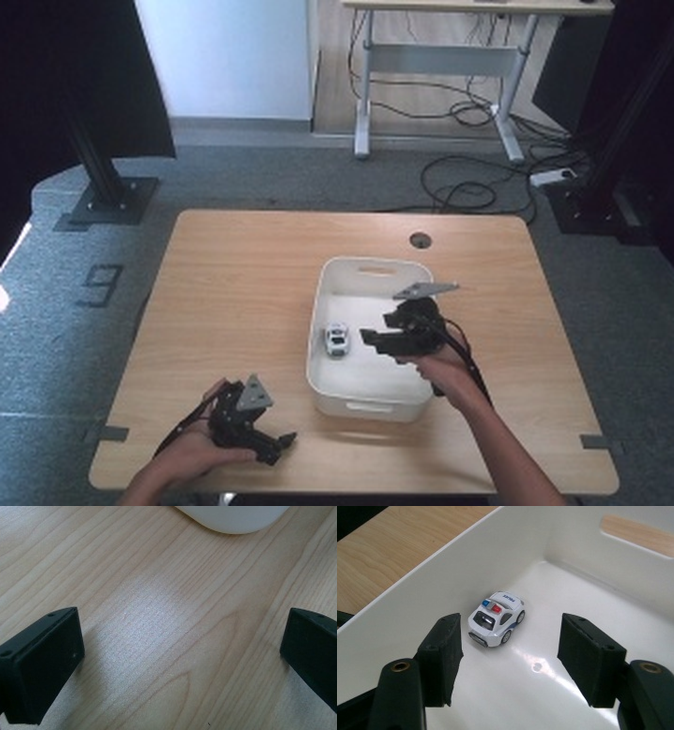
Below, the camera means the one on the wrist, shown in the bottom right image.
Operator: Let's figure out how wide the small white toy police car at (x=496, y=618) is. Give it in centimetres. Just the number.
Robot: 4.1
Operator: Give me the longest visible dimension of the small white toy police car at (x=496, y=618). Give it in centimetres. Just the number.
Robot: 6.3
Operator: Could you estimate how far the small white toy police car at (x=496, y=618) is from the camera (centimetres)? Just the number.
Robot: 19.1
